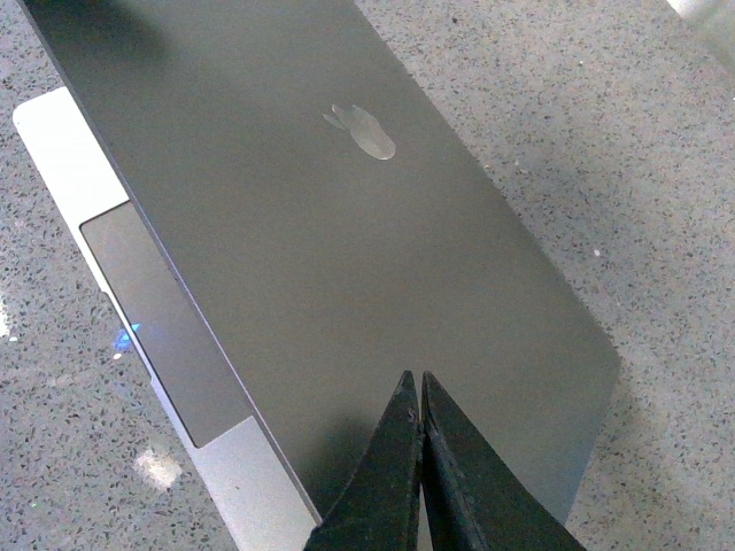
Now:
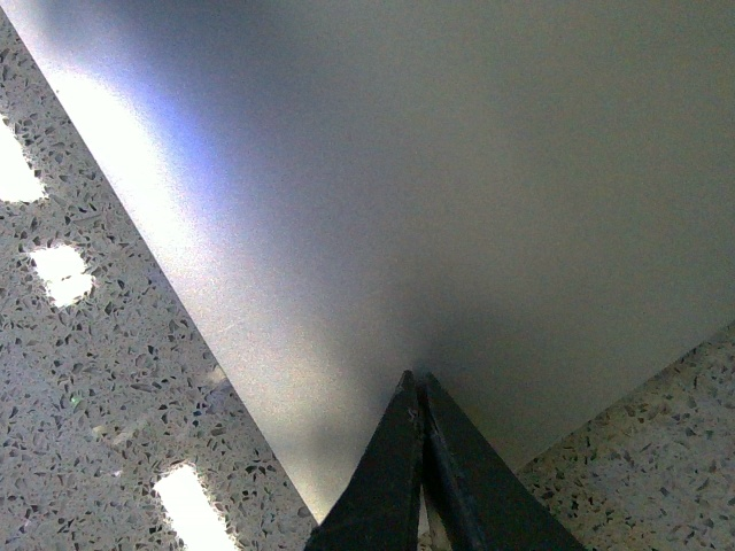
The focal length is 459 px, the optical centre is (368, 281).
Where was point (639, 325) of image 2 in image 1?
hidden
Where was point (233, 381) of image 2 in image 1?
[217, 510]
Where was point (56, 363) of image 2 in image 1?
[109, 498]
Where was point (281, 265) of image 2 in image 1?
[249, 446]
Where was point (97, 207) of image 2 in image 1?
[142, 403]
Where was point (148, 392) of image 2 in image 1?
[165, 516]
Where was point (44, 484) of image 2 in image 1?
out of view
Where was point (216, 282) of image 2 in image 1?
[212, 453]
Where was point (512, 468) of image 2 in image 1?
on the gripper
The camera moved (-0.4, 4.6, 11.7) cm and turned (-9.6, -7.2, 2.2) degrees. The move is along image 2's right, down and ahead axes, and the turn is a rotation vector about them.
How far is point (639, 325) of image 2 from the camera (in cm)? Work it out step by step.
Same point in image 1: hidden, so can't triangulate
Depth by eye ≈ 11.7 cm
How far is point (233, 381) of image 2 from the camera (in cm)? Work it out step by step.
Same point in image 1: (217, 510)
Lens distortion: small
Without the rotation = (217, 510) rotated by (9.6, 7.2, -2.2) degrees = (293, 419)
Shift in x = 293 − 233 = 60 px
Pixels from centre = 293 − 368 = -75 px
Depth = (focal length × move right − pixels from centre × move ahead) / shift = (459 × (-0.4) − (-75) × 11.7) / 60 = (-183.6 − (-877.5)) / 60 = 693.9 / 60 = 11.6 cm
